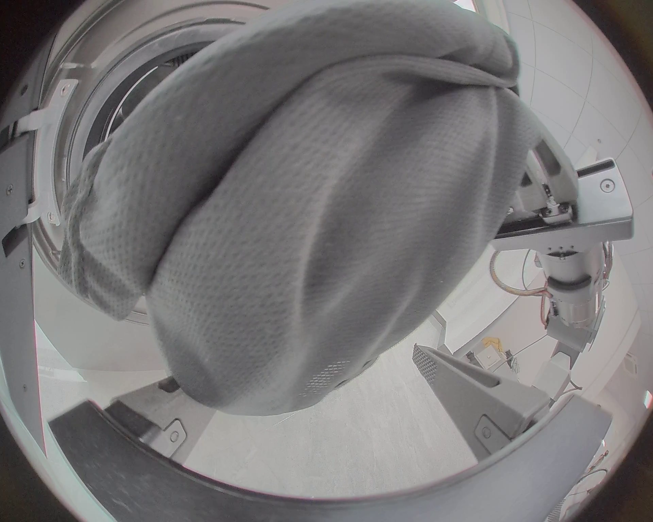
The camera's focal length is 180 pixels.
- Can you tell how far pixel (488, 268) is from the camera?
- 171.3 centimetres
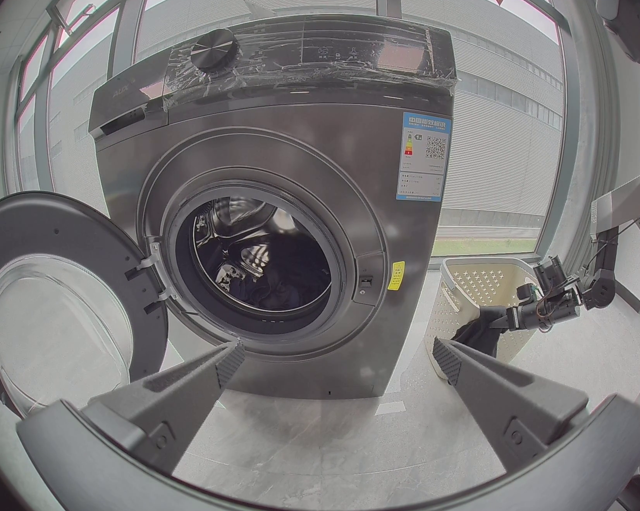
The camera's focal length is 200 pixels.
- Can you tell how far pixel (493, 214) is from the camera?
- 103.0 centimetres
